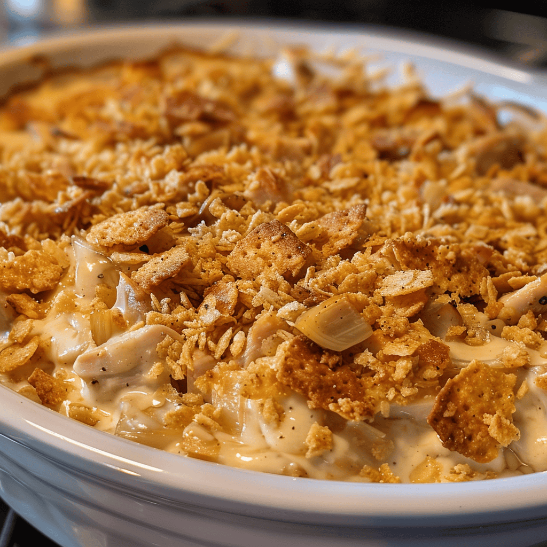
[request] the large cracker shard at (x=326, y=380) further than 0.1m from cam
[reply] Yes.
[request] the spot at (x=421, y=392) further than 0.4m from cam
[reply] No.
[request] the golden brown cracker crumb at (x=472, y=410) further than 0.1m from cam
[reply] Yes.
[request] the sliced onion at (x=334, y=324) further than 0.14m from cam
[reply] Yes.
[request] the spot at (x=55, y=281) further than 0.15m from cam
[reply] Yes.
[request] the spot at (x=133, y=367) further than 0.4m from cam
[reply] No.
